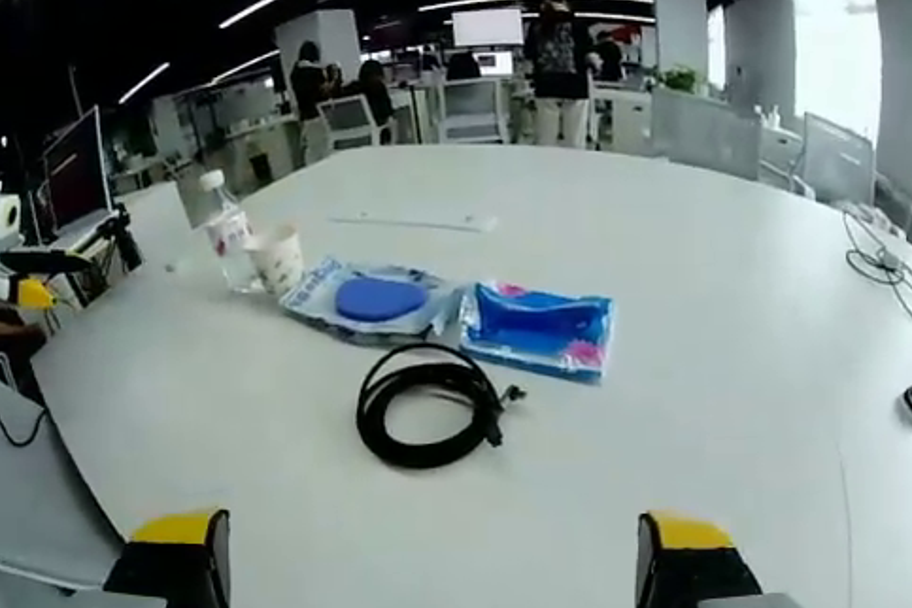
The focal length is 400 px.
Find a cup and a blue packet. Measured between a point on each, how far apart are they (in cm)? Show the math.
Cup: pixel (272, 252), depth ≈ 42.3 cm
Blue packet: pixel (550, 333), depth ≈ 34.5 cm
Difference across the image ≈ 30.0 cm
Depth difference = 42.3 - 34.5 = 7.8 cm
Total distance = √(difference across the image² + depth difference²) = √(30.0² + 7.8²) = 31.0 cm
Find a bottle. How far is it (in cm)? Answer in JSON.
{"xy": [227, 223], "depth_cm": 44.5}
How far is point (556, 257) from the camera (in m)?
0.473
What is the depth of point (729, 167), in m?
1.313
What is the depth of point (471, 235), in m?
0.554
